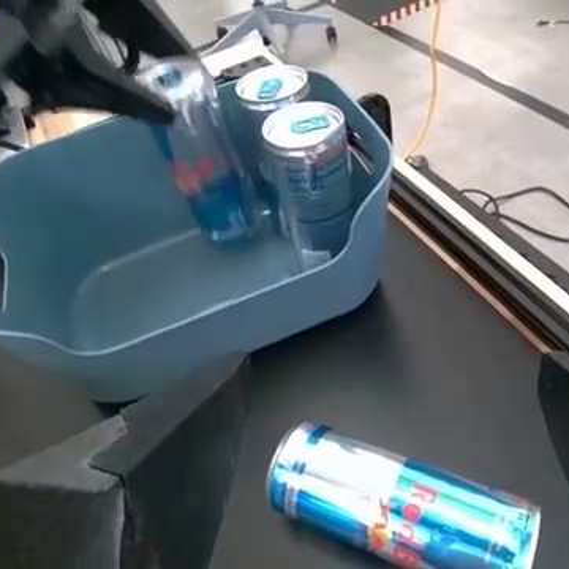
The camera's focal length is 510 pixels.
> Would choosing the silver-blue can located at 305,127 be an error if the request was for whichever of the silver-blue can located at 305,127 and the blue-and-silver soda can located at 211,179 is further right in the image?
No.
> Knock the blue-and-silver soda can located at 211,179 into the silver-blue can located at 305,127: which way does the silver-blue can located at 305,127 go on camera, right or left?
Right.
